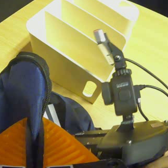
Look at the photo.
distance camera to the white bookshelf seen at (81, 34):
41.1 cm
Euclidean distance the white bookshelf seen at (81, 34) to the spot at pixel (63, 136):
34.9 cm
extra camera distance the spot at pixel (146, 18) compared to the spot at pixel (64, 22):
34.0 cm
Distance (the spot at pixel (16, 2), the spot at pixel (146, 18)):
62.8 cm
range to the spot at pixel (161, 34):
70.9 cm
